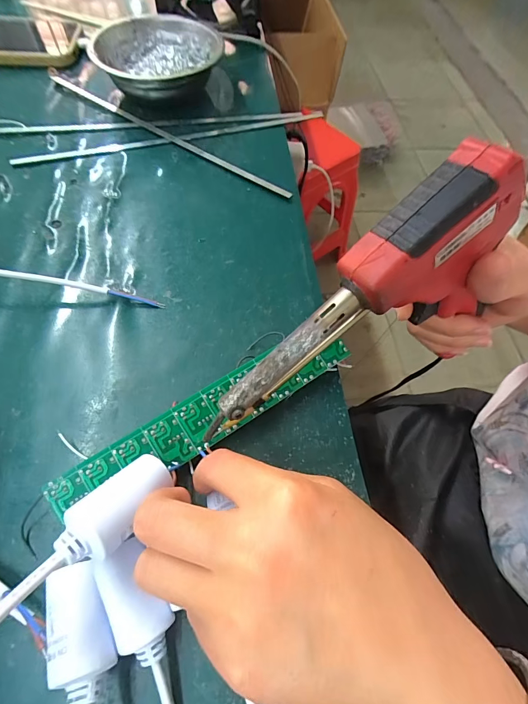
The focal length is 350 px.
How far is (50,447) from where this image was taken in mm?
203

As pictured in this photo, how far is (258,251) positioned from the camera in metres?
0.287

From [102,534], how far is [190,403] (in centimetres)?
8.2

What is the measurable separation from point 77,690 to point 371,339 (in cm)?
113.0

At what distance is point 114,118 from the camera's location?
0.371 meters

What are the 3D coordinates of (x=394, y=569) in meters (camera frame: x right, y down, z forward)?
(0.044, 0.073, 0.116)

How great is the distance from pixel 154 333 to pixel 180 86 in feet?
0.854

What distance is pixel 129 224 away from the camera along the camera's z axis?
0.296 meters

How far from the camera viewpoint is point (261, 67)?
0.485m

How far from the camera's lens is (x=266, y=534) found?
11.2 cm

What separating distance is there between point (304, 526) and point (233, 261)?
21.3 centimetres

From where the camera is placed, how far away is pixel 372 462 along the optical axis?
36.8cm

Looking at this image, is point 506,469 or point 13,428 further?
point 506,469

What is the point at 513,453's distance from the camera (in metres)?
0.248

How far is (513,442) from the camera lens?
24.9 cm

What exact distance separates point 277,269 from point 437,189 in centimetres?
13.6

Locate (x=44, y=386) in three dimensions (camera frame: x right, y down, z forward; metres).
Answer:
(-0.140, 0.022, 0.221)

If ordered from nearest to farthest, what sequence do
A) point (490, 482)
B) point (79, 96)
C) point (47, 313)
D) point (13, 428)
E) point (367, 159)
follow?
point (13, 428)
point (47, 313)
point (490, 482)
point (79, 96)
point (367, 159)

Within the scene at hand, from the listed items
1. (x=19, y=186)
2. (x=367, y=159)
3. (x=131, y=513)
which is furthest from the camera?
(x=367, y=159)

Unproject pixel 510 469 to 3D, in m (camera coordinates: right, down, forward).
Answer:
(0.175, 0.084, 0.251)

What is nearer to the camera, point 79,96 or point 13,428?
point 13,428

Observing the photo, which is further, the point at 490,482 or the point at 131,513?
the point at 490,482

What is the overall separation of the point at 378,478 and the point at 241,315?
0.228m
